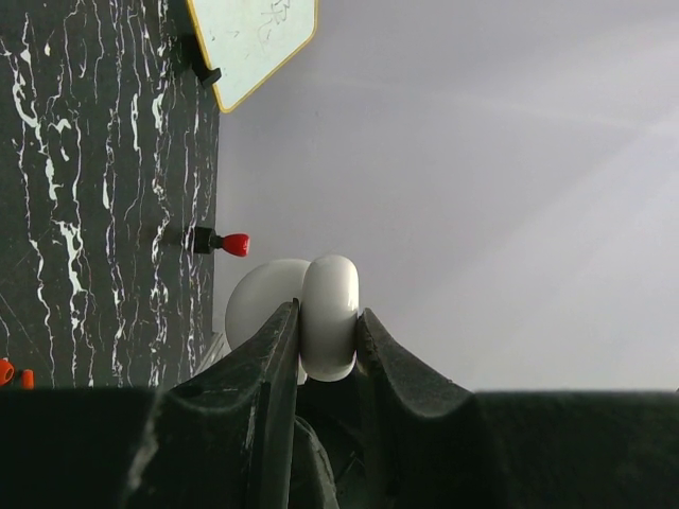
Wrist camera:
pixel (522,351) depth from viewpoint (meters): 0.808
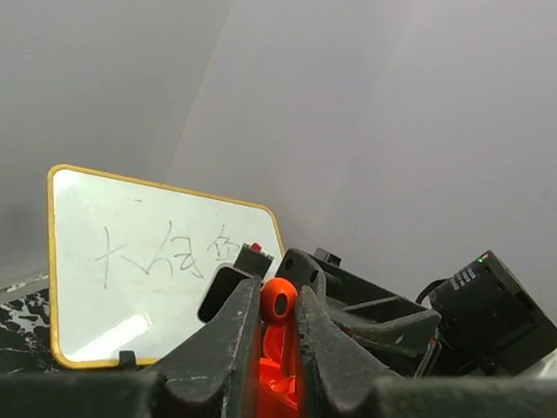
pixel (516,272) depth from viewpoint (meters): 0.583
